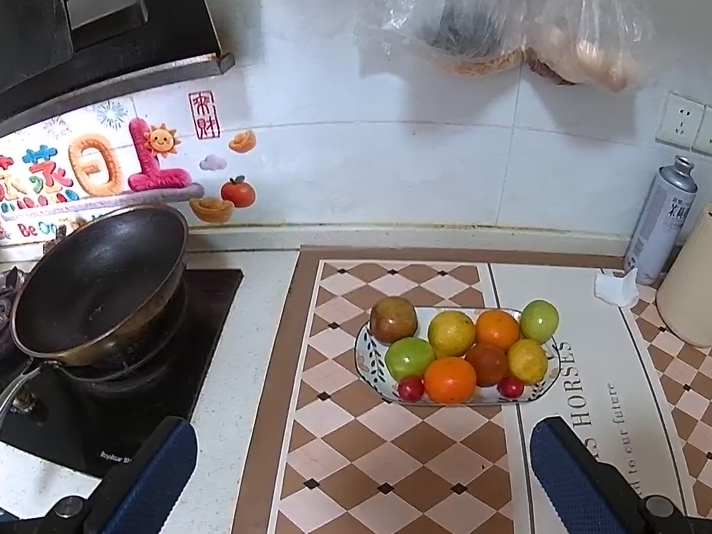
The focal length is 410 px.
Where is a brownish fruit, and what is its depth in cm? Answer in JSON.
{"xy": [393, 318], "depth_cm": 51.3}
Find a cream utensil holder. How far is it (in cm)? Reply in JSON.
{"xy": [707, 272], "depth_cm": 45.5}
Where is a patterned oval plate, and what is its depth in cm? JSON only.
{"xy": [371, 366], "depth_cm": 52.3}
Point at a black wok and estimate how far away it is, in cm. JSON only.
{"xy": [105, 284], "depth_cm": 57.6}
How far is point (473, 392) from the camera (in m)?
0.456
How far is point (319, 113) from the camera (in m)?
0.552
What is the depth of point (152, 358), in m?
0.546
